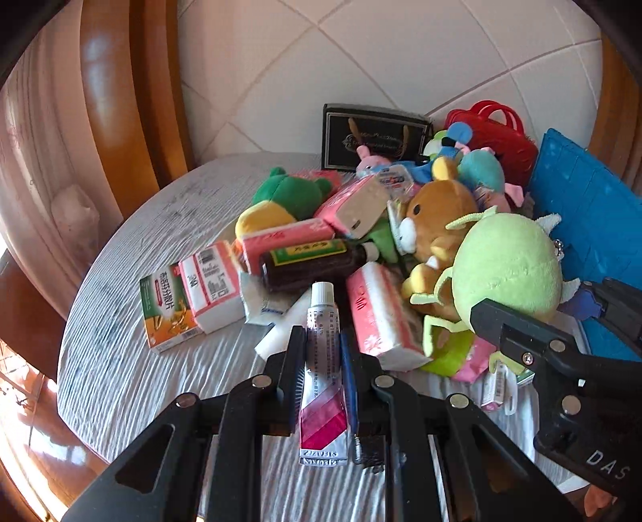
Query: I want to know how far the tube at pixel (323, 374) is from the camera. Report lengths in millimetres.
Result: Approx. 103 millimetres.
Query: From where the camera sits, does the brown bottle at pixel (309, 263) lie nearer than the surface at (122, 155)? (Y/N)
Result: Y.
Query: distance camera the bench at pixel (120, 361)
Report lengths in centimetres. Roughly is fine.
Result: Approx. 26 centimetres.
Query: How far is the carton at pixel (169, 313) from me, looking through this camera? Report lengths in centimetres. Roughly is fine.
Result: Approx. 30 centimetres.
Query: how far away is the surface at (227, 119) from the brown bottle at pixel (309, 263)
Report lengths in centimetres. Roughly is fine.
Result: Approx. 69 centimetres.
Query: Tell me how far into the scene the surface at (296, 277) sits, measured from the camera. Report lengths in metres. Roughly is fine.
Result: Approx. 0.27 metres.
